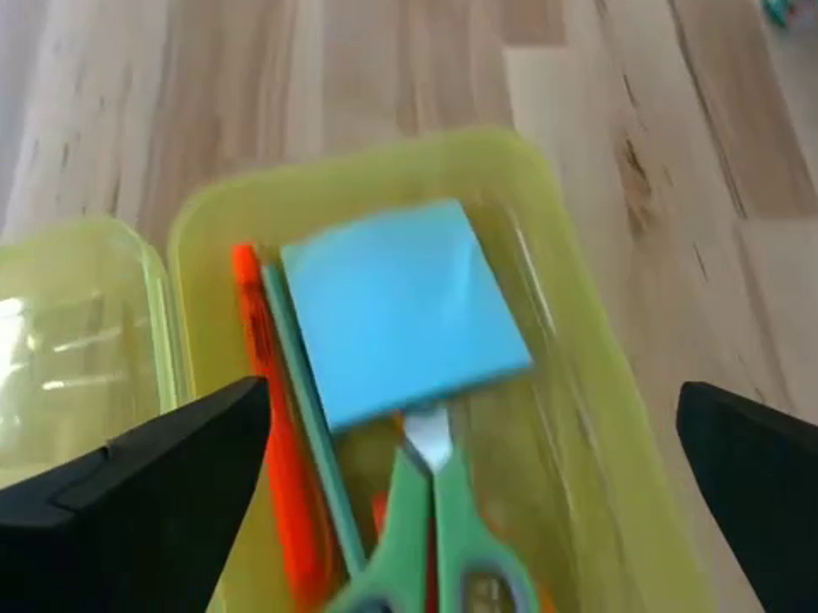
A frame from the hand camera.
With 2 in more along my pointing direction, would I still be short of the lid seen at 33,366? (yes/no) Yes.
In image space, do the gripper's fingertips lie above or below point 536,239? The gripper's fingertips appear below point 536,239 in the image.
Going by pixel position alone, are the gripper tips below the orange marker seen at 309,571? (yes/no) No.
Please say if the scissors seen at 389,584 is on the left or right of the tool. left
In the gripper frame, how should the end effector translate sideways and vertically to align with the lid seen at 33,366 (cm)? Go 16.7 cm left and 3.8 cm down.
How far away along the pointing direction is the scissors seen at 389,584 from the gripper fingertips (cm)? 3.7 cm forward.
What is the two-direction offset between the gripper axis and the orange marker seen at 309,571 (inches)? Go 2.0 in left and 3.4 in down.
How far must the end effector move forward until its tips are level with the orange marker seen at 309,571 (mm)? The orange marker seen at 309,571: 43 mm.
